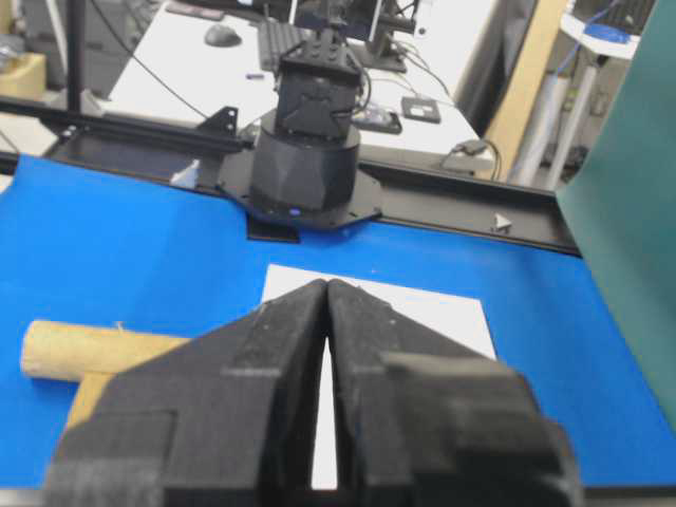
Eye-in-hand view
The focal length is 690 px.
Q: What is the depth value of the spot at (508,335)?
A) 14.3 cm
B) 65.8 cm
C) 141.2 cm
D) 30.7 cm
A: B
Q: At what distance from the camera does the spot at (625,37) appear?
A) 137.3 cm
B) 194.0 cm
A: B
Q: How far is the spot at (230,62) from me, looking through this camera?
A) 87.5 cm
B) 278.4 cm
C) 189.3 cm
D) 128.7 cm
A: D
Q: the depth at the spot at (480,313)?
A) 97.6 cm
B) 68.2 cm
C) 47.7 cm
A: B
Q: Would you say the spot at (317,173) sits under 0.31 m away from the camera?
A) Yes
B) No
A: B
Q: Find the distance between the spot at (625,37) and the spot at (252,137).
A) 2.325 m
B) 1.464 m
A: B
